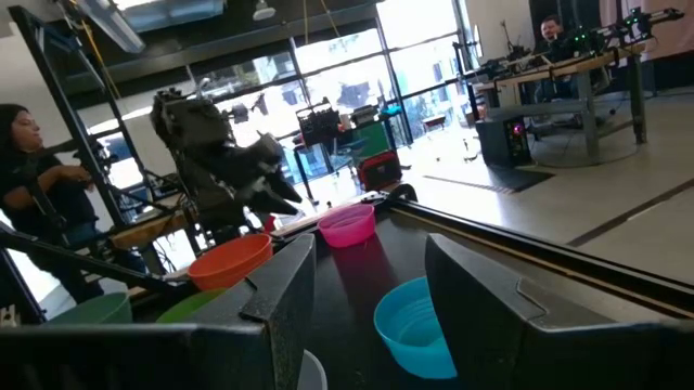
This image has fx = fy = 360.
Straight-line range from the fingertips to the blue bowl seen at [418, 324]: 30.0cm.
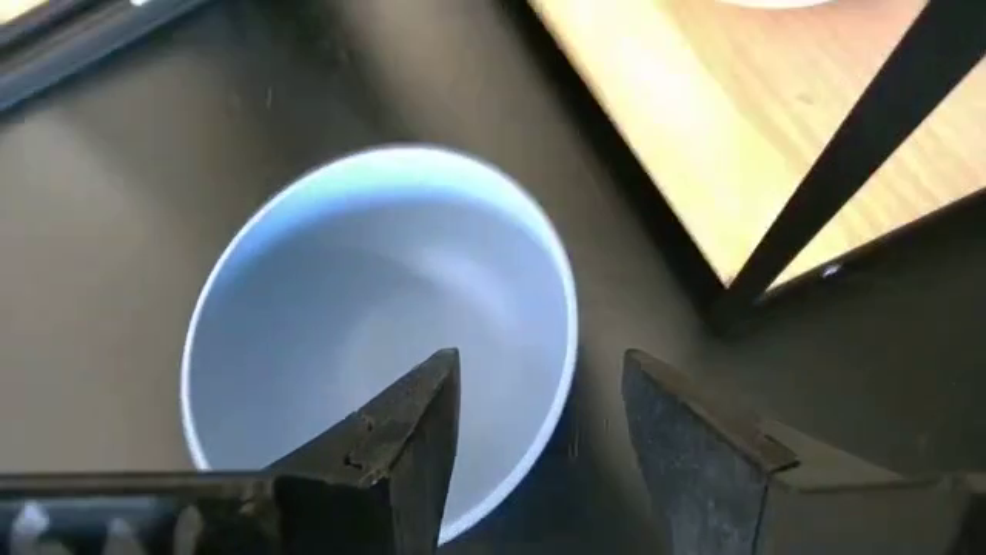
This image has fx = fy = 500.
Straight-line range from the fingertips to the periwinkle bowl seen at [370, 301]: 15.6cm.
